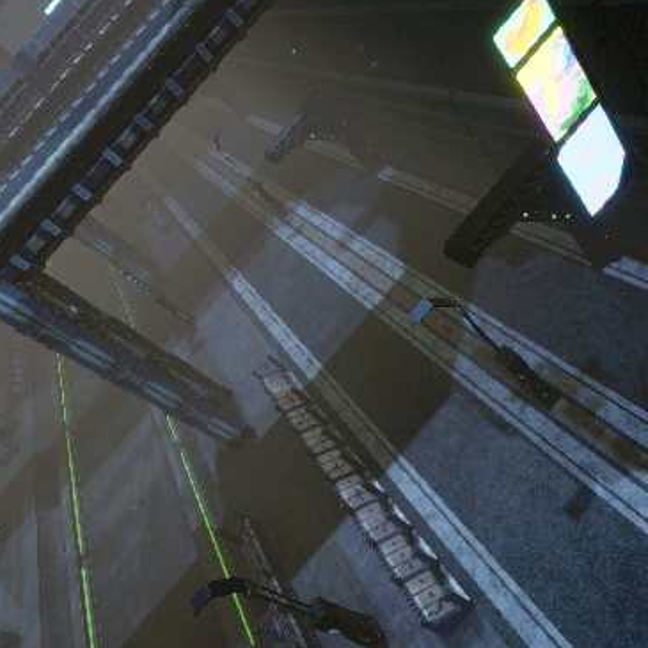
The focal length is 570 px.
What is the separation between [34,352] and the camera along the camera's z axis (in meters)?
42.8

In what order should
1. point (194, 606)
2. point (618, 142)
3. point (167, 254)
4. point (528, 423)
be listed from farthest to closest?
point (167, 254)
point (528, 423)
point (194, 606)
point (618, 142)

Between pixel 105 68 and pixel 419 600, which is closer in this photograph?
pixel 419 600

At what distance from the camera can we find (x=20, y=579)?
1088 inches

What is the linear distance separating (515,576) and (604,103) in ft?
35.2

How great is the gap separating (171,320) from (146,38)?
18064 millimetres

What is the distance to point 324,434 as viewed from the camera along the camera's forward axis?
61.7 ft

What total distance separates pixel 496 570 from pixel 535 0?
12.6 meters

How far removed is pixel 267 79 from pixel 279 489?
19.6 metres

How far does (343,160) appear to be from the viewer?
28.6 metres

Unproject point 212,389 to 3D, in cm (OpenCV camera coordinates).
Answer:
(-452, 244, 2282)

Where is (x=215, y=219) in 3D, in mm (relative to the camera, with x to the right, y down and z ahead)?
(-6859, -6672, 34436)

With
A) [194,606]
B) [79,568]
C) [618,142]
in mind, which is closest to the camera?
[618,142]

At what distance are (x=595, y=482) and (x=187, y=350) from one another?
64.0 ft

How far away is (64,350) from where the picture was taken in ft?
57.3

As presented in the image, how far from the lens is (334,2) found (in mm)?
14791

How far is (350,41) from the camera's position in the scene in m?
16.9

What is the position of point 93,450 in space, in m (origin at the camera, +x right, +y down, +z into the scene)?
(-12.82, 6.71, 31.67)

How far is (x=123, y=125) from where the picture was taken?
1568cm

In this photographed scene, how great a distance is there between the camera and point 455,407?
1778cm

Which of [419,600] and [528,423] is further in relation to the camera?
[528,423]

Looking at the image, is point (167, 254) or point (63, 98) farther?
point (167, 254)

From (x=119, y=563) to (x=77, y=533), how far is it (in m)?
4.00
